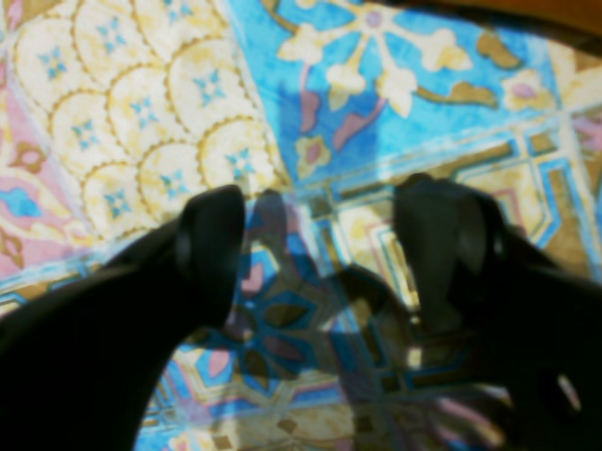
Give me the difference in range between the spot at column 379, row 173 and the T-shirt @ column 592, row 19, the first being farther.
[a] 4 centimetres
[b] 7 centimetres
a
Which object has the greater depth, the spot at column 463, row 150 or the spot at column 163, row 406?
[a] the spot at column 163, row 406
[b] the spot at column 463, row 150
a
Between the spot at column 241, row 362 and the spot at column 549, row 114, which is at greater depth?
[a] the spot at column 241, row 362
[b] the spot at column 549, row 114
a
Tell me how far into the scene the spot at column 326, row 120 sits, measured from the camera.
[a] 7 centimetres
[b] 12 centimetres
b
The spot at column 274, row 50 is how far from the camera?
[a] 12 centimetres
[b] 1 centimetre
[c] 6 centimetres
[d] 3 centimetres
a
